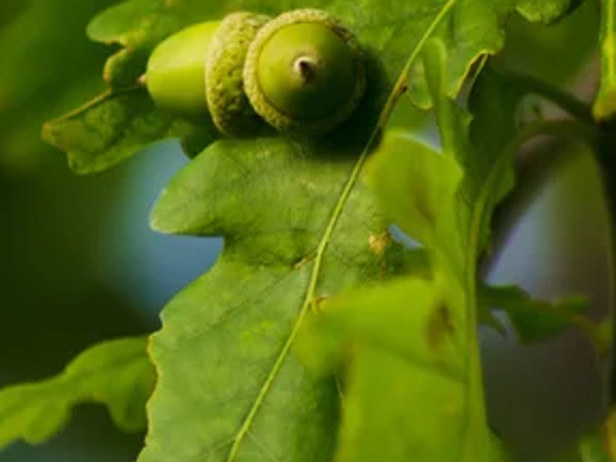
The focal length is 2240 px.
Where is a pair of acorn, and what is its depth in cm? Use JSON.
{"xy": [259, 73], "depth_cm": 28.7}
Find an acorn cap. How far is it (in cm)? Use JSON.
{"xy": [304, 73], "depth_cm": 28.0}
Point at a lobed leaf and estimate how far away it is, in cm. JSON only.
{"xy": [315, 225], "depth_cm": 28.5}
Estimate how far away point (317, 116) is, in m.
0.29
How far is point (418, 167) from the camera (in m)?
0.24
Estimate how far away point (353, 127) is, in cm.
29.2
